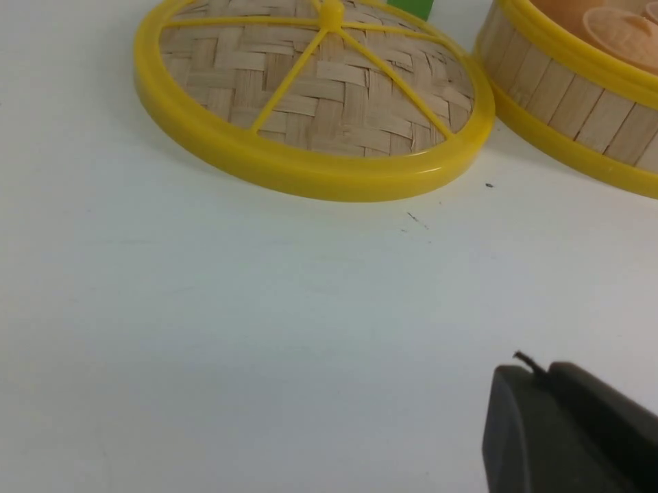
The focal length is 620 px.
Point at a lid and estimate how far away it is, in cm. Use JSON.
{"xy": [322, 96], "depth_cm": 33.4}
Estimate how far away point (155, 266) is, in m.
0.264
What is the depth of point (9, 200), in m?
0.277
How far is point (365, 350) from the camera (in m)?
0.253
